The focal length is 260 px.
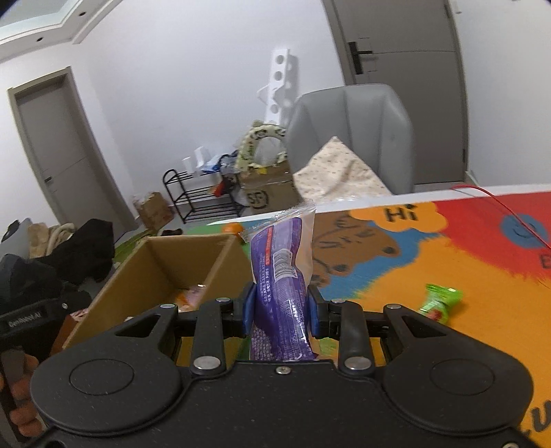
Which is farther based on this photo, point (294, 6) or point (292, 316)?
point (294, 6)

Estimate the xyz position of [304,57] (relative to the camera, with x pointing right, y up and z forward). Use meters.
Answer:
(0.144, 1.151, 1.470)

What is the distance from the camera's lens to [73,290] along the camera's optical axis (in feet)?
1.889

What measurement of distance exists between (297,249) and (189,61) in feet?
6.882

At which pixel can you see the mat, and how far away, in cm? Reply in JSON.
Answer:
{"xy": [447, 248], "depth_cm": 30.4}

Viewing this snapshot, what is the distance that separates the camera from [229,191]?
6.679 feet

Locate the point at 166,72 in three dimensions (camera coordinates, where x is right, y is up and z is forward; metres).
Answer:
(-0.965, 1.283, 1.690)

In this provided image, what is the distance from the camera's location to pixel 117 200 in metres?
2.342

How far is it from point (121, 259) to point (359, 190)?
2.264 m

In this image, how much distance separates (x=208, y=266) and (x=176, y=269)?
0.063 m

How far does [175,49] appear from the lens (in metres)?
1.561

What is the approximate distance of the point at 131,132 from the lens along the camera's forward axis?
2.092 m

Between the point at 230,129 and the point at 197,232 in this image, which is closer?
the point at 197,232

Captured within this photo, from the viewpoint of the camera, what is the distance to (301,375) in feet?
0.177

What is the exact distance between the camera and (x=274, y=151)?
164.0 cm

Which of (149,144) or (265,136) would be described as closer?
(265,136)

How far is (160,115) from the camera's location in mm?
1940

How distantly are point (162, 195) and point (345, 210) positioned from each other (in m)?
2.401
